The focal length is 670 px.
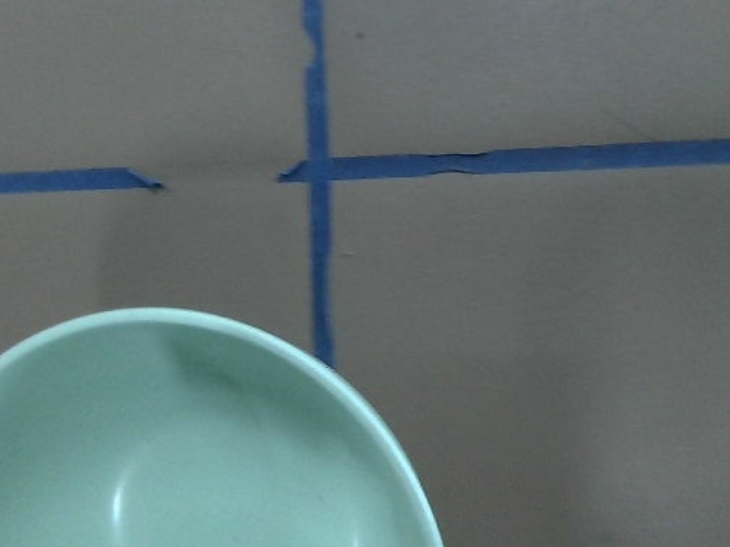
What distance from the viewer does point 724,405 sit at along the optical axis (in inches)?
10.43

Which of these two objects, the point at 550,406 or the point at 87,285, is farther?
the point at 87,285

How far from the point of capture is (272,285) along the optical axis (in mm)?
297

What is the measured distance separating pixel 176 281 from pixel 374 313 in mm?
91

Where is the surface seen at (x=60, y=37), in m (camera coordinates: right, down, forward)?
(-0.142, -0.110, 0.312)

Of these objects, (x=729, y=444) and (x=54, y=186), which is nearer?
(x=729, y=444)

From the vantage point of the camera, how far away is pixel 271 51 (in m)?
0.29

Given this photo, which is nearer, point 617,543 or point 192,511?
point 192,511

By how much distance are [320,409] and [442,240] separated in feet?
0.38

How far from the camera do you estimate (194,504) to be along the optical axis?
0.648ft

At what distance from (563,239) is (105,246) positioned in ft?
0.67

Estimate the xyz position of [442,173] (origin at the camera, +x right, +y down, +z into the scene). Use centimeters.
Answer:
(3.3, -4.2, 28.2)

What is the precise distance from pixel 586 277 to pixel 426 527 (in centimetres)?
13.9

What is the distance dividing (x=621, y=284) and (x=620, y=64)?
89 mm

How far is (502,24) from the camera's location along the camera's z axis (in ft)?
0.90

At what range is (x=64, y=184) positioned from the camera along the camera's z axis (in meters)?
0.31

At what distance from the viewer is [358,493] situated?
0.627ft

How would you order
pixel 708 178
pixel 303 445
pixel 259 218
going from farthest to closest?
1. pixel 259 218
2. pixel 708 178
3. pixel 303 445

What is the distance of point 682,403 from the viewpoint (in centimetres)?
26.8

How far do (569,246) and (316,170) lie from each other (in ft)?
0.37

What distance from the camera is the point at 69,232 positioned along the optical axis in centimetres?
31.5

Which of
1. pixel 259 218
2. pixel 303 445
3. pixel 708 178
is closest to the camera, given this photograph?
pixel 303 445

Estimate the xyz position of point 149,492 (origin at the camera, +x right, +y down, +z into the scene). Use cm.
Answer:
(-6.2, 6.3, 19.8)
